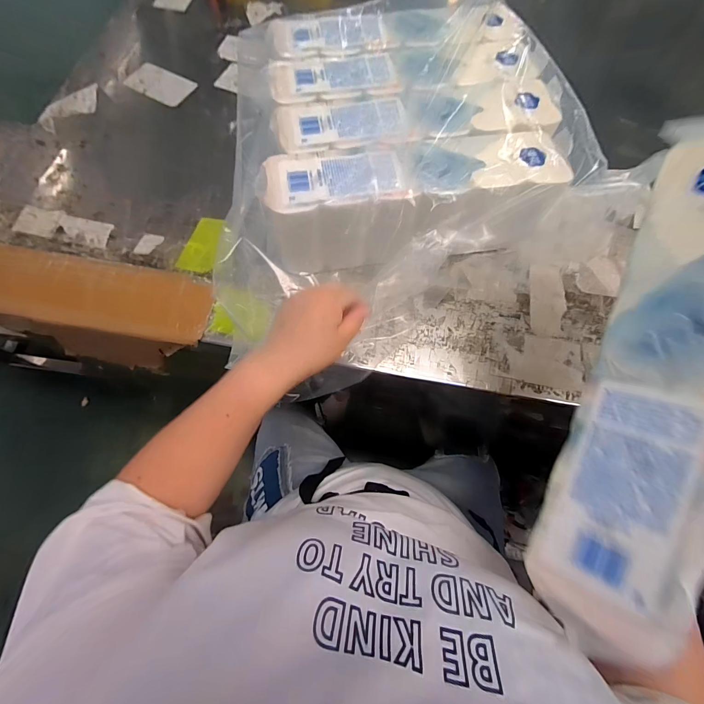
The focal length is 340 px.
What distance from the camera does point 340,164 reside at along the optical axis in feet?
1.42

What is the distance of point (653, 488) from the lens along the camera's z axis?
0.788 ft

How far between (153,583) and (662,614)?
0.34m

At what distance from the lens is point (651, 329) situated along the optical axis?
0.868 feet

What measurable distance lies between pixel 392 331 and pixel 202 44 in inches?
28.51

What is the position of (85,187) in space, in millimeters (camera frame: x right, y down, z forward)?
(-445, -274, 574)

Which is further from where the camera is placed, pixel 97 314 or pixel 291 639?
pixel 97 314

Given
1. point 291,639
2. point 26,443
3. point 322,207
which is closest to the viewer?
point 291,639

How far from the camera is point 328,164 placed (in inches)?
17.05

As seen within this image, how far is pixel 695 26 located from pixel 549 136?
0.57 meters

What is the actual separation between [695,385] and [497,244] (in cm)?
31.7

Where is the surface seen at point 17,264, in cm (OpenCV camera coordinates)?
(-50.1, -13.1, 51.4)

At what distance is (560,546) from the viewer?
266mm

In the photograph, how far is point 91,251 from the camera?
20.94 inches

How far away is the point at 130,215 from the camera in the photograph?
0.56 metres

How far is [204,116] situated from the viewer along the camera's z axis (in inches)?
25.08

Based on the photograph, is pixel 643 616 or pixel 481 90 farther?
pixel 481 90

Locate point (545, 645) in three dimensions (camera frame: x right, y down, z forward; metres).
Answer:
(0.139, 0.211, 0.246)

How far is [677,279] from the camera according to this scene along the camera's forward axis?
0.857ft

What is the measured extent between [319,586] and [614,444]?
24.6cm

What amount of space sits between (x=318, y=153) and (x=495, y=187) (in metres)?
0.23

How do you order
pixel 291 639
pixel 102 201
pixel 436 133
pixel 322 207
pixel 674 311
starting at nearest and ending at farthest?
1. pixel 291 639
2. pixel 674 311
3. pixel 322 207
4. pixel 436 133
5. pixel 102 201

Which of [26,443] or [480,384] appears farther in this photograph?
[26,443]
